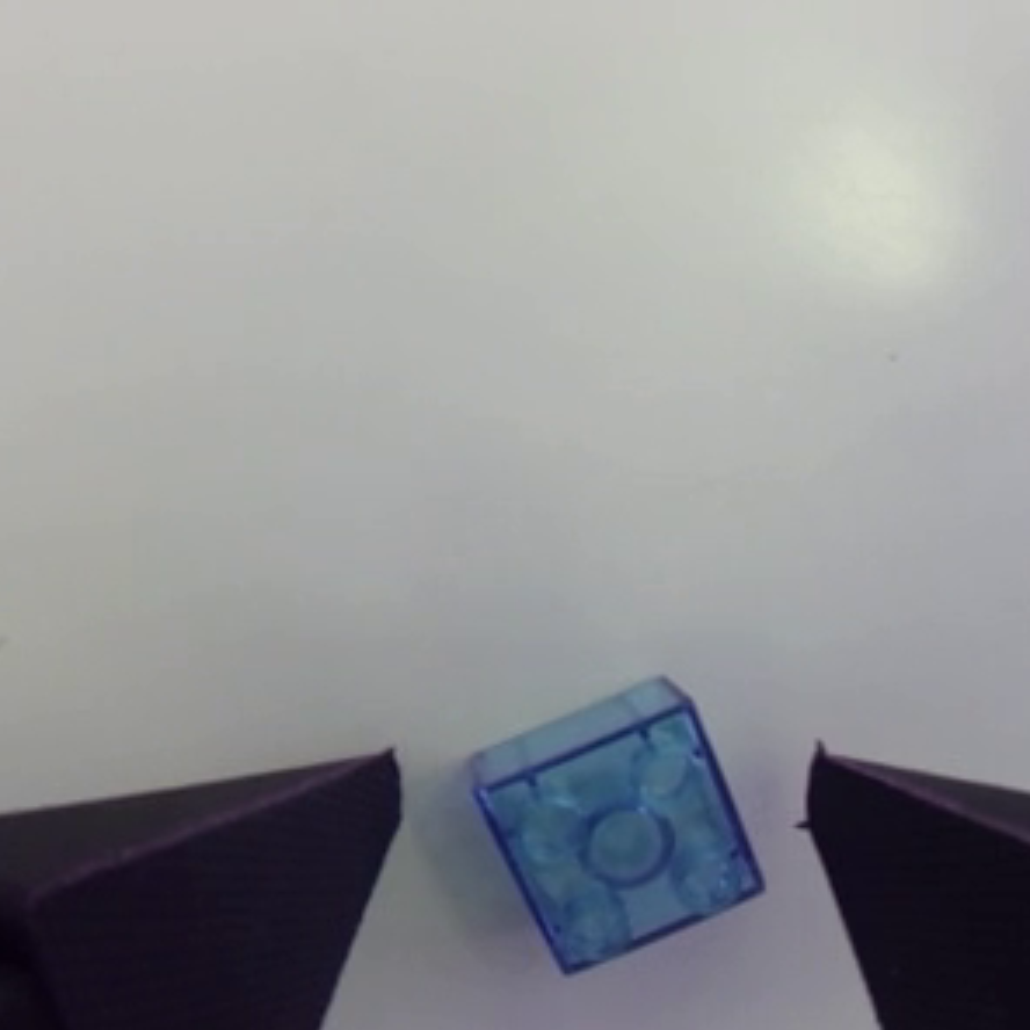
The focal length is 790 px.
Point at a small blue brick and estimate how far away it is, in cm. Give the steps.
Position in the image: (607, 802)
Opposite edges: (514, 869), (721, 779)
Span in the image = sqrt((721 - 514)^2 + (869 - 779)^2) = 226 px
Actual span: about 3.2 cm
Distance = focal length * actual span / span in the image = 790 * 3.2 / 226 = 11.2 cm
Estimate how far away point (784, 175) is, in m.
0.119
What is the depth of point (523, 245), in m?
0.115
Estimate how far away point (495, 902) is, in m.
0.117
